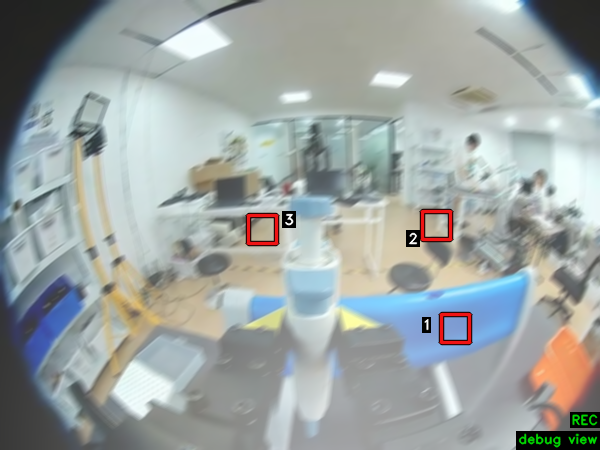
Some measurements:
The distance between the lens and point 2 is 302 cm.
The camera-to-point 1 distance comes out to 11 cm.
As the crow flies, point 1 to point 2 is 361 cm.
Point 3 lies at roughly 329 cm from the camera.
